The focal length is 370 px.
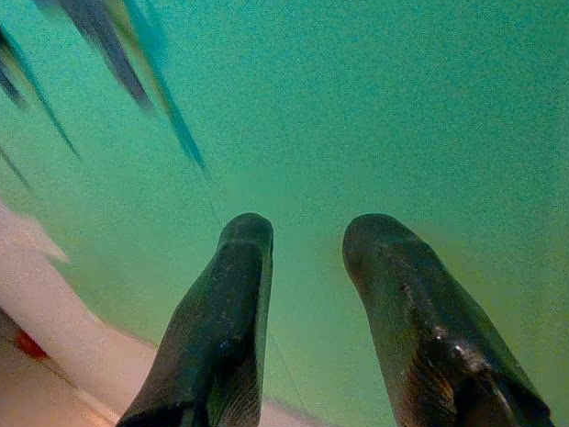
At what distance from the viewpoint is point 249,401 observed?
66mm

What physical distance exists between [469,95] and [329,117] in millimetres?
48

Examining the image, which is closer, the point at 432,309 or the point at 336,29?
the point at 432,309

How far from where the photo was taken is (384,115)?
4.99 inches

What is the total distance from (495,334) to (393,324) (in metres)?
0.017

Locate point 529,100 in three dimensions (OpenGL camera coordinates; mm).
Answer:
(69, 32, -103)

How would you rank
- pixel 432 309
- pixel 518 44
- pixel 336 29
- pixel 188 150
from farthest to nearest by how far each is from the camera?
pixel 188 150 > pixel 336 29 > pixel 518 44 > pixel 432 309

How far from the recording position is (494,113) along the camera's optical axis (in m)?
0.109

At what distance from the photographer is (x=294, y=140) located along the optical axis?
6.00 inches

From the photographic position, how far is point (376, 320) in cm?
8.1

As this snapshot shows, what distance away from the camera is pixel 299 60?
131mm

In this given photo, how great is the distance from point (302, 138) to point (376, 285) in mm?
86

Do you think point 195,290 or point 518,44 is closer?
point 195,290

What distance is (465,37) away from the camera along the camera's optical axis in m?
0.101

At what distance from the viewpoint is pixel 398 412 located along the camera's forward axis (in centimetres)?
7.2

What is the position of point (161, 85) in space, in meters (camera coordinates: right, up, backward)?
(-0.057, 0.059, -0.169)

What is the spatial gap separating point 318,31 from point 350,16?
0.039ft

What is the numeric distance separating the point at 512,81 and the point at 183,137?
0.461 ft

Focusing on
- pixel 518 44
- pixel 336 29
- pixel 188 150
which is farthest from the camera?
pixel 188 150

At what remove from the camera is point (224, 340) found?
0.189ft

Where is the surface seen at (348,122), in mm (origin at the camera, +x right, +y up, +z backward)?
(23, 33, -136)

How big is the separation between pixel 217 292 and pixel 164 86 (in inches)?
5.23
